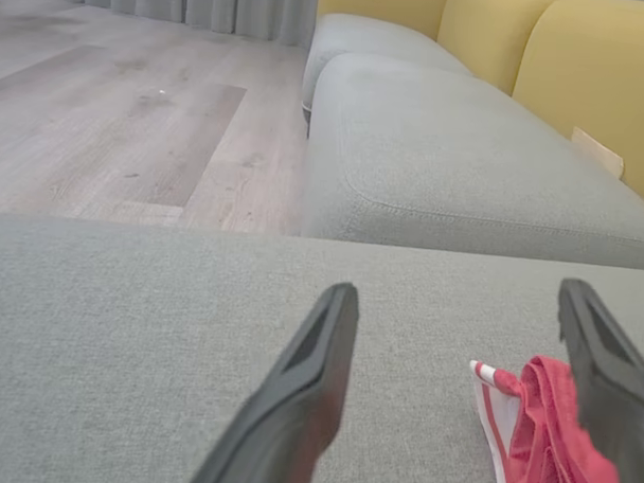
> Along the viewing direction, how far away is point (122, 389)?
~27.9 centimeters
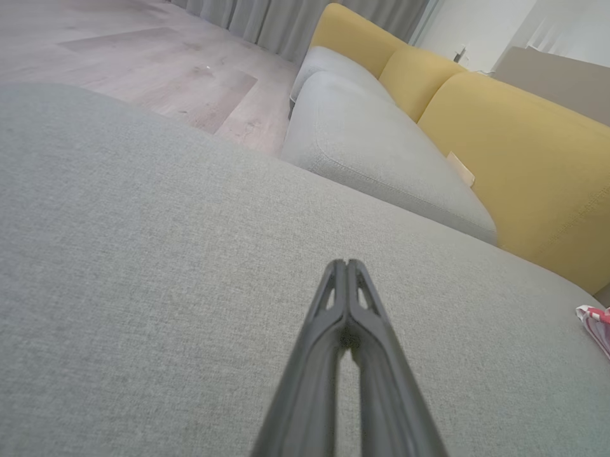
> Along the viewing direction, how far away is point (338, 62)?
~206.0 centimeters
